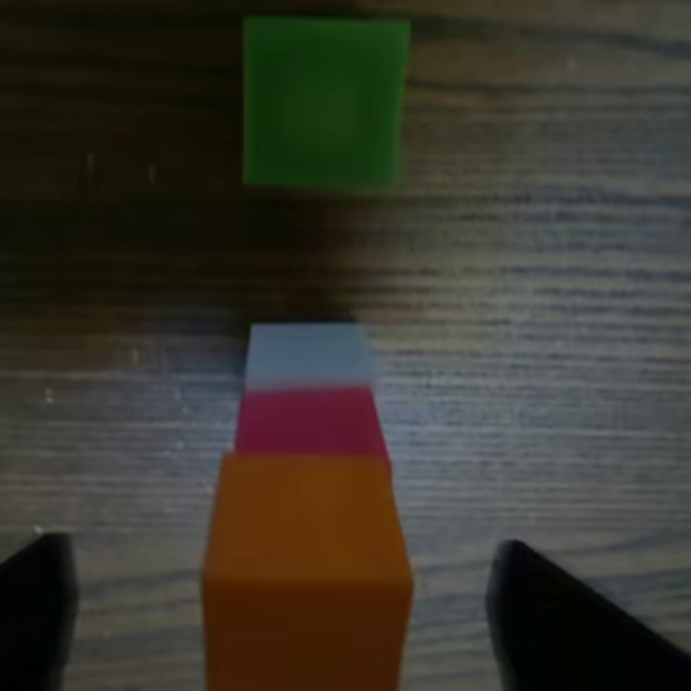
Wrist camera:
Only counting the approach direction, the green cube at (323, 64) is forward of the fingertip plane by 4 cm.
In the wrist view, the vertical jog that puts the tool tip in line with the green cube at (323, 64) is 7 cm up.
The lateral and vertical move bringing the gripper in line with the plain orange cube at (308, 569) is 0 cm right and 2 cm up.
